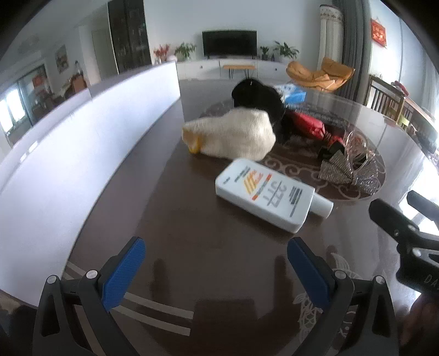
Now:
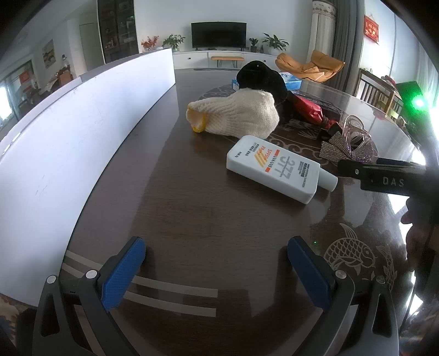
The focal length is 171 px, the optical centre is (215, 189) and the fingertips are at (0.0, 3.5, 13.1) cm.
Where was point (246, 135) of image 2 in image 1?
[238, 157]
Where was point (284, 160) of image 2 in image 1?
[275, 185]
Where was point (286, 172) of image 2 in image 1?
[275, 200]
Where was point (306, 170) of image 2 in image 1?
[297, 197]
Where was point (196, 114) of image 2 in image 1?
[190, 135]
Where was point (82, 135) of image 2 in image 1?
[82, 156]
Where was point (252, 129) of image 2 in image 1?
[245, 151]
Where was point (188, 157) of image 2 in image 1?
[184, 179]
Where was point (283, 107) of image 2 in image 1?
[281, 125]
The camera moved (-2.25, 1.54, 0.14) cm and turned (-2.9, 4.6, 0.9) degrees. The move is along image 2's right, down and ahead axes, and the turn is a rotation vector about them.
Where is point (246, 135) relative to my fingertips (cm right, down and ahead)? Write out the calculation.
Match in image 1: (238, 157)
Lens distortion: too large to triangulate
Depth by eye ≈ 17.8 cm
Right of the camera ≈ 3.4 cm
Down from the camera ≈ -6.0 cm
Offset = (right, down, depth) - fingertips = (3.4, -6.0, 17.8) - (0.0, 3.5, 13.1) = (3.4, -9.5, 4.7) cm
Between the fingers? no
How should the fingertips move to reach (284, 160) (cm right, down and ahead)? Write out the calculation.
Match in image 1: (275, 185)
Lens distortion: too large to triangulate
Depth by eye ≈ 14.4 cm
Right of the camera ≈ 6.3 cm
Down from the camera ≈ -2.7 cm
Offset = (right, down, depth) - fingertips = (6.3, -2.7, 14.4) - (0.0, 3.5, 13.1) = (6.3, -6.2, 1.3) cm
Between the fingers? no
